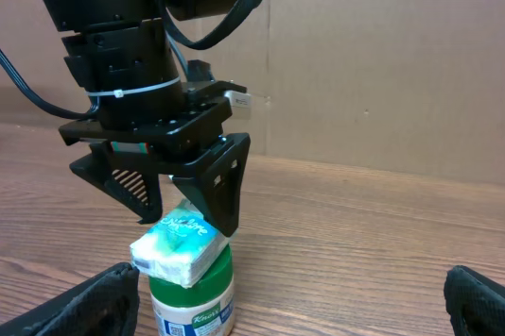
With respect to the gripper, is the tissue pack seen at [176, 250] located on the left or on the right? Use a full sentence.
In this image, the tissue pack seen at [176, 250] sits on the gripper's left.

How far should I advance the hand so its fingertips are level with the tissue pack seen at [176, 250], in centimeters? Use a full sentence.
The along-axis distance from the fingertips to the tissue pack seen at [176, 250] works out to 9.6 cm.

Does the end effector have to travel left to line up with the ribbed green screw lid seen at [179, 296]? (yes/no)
yes

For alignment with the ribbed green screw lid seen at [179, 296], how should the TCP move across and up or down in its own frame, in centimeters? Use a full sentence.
Aligning the claw with the ribbed green screw lid seen at [179, 296] in the gripper's own frame takes 8.8 cm to the left and 10.7 cm down.

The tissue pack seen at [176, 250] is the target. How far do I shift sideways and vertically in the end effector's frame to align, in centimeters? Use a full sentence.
To center the tissue pack seen at [176, 250] on the tool axis, the gripper moves 8.5 cm to the left and 6.9 cm down.

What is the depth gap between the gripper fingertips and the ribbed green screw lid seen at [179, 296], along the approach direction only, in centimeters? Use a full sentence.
The fingertips would draw even with the ribbed green screw lid seen at [179, 296] after a forward move of 9.1 cm.

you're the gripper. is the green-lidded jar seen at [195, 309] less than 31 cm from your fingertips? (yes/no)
yes

